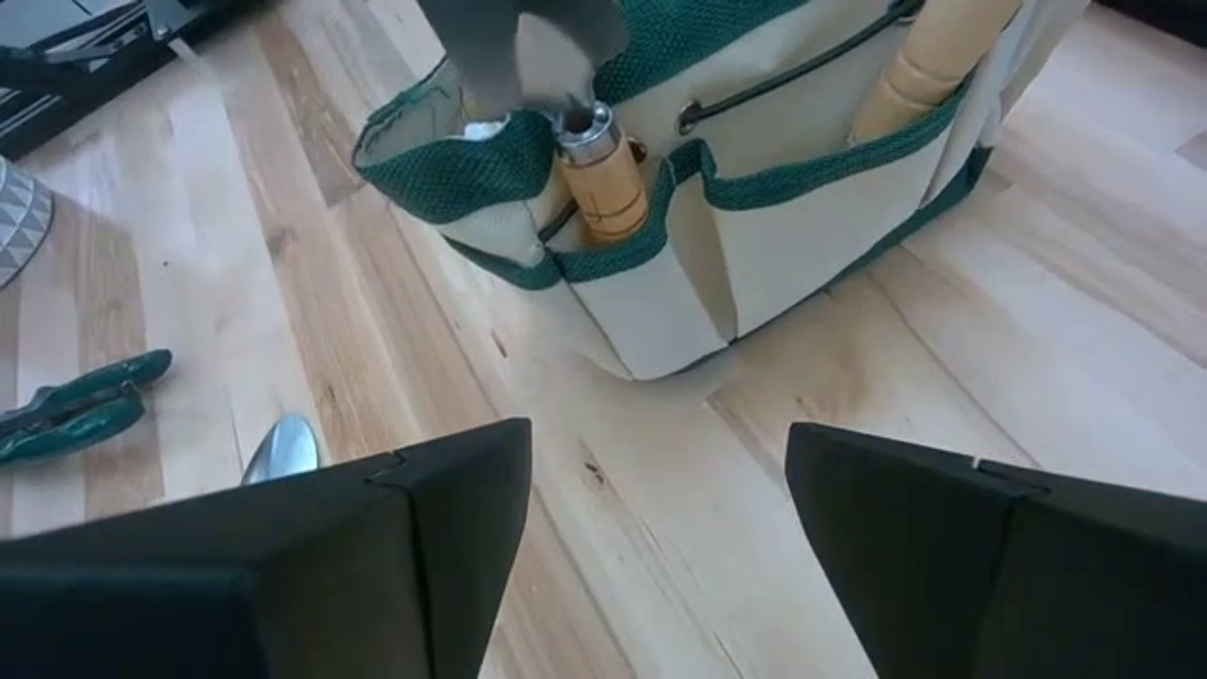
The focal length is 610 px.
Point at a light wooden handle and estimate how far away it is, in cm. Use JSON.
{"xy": [957, 27], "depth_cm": 14.7}
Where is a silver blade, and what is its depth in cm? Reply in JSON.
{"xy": [525, 59], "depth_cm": 12.9}
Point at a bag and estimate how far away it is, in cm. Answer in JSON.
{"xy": [781, 206], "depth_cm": 17.9}
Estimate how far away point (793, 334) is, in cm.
24.4
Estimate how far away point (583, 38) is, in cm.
12.9
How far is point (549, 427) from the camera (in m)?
0.256
